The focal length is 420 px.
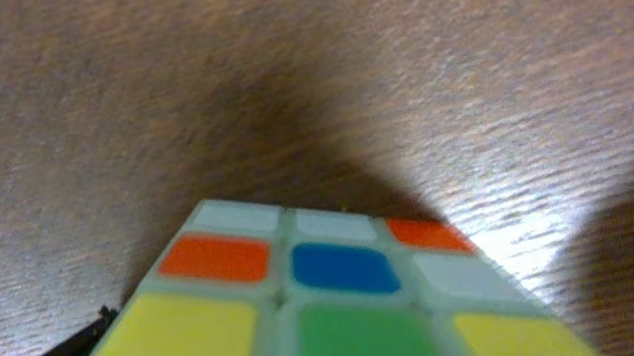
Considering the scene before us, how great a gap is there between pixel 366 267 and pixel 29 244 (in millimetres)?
75

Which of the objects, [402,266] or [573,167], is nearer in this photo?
[402,266]

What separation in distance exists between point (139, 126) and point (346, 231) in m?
0.05

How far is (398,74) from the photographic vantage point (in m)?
0.09

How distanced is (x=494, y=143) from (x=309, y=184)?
40mm

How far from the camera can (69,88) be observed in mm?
80

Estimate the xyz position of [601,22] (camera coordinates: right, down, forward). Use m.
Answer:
(0.056, -0.031, 0.086)

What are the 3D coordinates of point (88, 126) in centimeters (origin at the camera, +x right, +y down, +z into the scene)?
(-4.8, -1.1, 8.2)

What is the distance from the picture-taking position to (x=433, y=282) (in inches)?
2.60

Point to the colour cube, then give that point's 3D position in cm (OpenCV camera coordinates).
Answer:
(313, 326), at (-0.1, 1.8, 5.0)

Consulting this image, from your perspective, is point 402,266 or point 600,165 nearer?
point 402,266

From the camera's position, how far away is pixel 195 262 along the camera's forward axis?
6.2 cm

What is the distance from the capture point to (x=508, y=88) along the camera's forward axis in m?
0.09

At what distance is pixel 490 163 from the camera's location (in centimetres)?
9.1

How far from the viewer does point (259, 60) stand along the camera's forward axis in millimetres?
82

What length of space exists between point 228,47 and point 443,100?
45mm

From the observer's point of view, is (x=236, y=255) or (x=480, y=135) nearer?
(x=236, y=255)

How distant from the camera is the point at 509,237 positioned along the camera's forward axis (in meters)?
0.10
